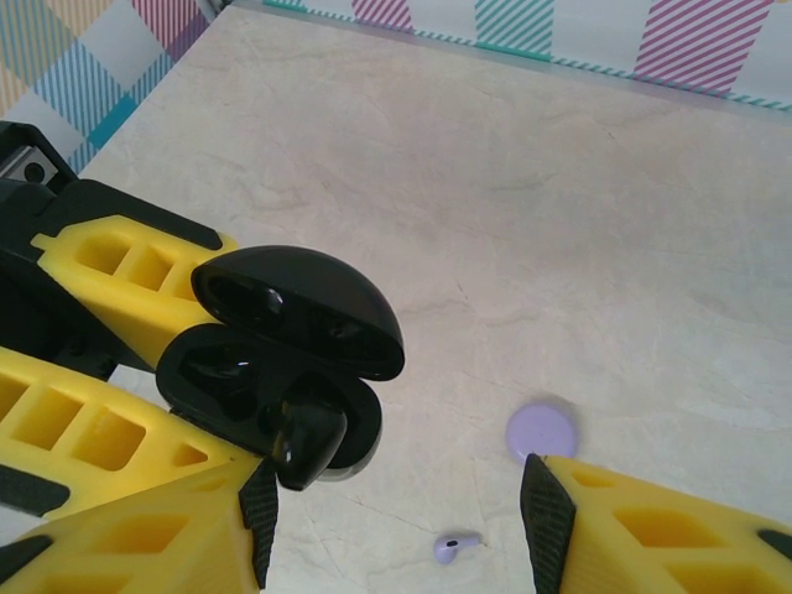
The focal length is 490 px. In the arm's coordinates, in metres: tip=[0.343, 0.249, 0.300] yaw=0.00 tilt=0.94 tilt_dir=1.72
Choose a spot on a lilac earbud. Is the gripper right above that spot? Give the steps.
Lilac earbud: at (454, 546)
Spot straight below the gripper: (478, 526)
Gap right in the image ≈ -0.017 m
Gap up in the image ≈ -0.013 m
Image right, in the arm's axes = (cos(yaw), sin(yaw)) = (cos(0.00), sin(0.00)) = (1.000, 0.000)
Image up, in the arm's axes = (-sin(yaw), cos(yaw)) = (0.000, 1.000)
Move = gap right × image right + gap up × image up = -0.017 × (1.000, 0.000) + (-0.013) × (0.000, 1.000) = (-0.017, -0.013) m
Target = tip + move = (0.343, 0.249) + (-0.017, -0.013) = (0.326, 0.236) m
Distance to move = √((-0.017)² + (-0.013)²) = 0.021 m
Lined up (within 0.02 m)? 0.021 ≥ 0.02, so no
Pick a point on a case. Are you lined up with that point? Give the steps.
Case: at (248, 358)
Spot straight below the gripper: (478, 526)
Gap right in the image ≈ -0.031 m
Gap up in the image ≈ 0.025 m
Image right, in the arm's axes = (cos(yaw), sin(yaw)) = (cos(0.00), sin(0.00)) = (1.000, 0.000)
Image up, in the arm's axes = (-sin(yaw), cos(yaw)) = (0.000, 1.000)
Move = gap right × image right + gap up × image up = -0.031 × (1.000, 0.000) + 0.025 × (0.000, 1.000) = (-0.031, 0.025) m
Target = tip + move = (0.343, 0.249) + (-0.031, 0.025) = (0.312, 0.274) m
Distance to move = √((-0.031)² + 0.025²) = 0.040 m
Lined up (within 0.02 m)? 0.040 ≥ 0.02, so no
